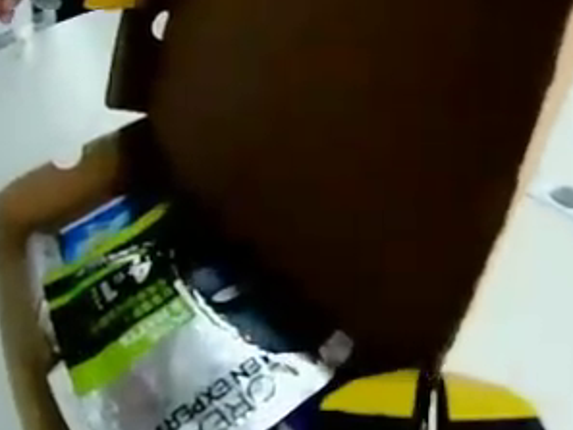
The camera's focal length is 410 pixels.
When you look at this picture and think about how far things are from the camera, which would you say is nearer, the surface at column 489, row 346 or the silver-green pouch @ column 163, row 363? Pretty sure it's the silver-green pouch @ column 163, row 363.
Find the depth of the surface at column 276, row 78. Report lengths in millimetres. Estimated at 173 millimetres.
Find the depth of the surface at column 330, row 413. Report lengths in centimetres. About 9.1 centimetres.
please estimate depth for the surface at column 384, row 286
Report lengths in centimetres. It's about 14.3 centimetres away.
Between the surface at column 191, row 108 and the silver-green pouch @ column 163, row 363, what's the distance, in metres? ~0.145 metres
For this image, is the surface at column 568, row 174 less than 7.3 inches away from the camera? nope
